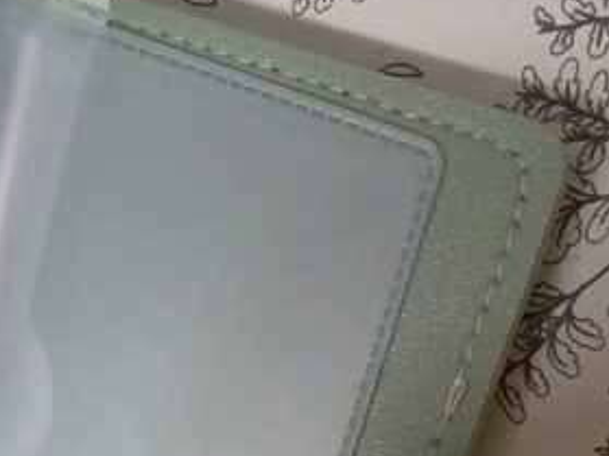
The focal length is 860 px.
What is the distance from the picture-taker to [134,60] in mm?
107

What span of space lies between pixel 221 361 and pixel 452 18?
4.5 cm

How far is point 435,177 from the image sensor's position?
0.289 ft

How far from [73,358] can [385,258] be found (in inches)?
1.70

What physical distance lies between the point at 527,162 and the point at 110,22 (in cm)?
5.4

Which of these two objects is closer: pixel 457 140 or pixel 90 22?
pixel 457 140

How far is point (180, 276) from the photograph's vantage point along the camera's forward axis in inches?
4.00

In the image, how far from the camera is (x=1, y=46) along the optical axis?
0.114 meters

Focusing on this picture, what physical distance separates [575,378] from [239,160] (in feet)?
0.144

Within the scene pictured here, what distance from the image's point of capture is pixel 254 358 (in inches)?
3.79

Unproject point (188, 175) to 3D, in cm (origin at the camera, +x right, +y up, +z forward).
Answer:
(-1.3, 0.6, 10.2)

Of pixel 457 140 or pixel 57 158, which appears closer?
pixel 457 140

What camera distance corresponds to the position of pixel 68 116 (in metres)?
0.111

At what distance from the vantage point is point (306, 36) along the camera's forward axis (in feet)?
0.330

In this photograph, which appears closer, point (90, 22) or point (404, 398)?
point (404, 398)

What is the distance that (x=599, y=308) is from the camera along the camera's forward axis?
0.083m

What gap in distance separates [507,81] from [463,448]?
0.038 m

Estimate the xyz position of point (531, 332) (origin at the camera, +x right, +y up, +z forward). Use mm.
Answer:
(24, -11, 86)

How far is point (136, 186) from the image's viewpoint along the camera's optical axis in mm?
105

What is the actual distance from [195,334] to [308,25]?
0.038m

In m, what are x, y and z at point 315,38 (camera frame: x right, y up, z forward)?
(0.002, 0.021, 0.100)
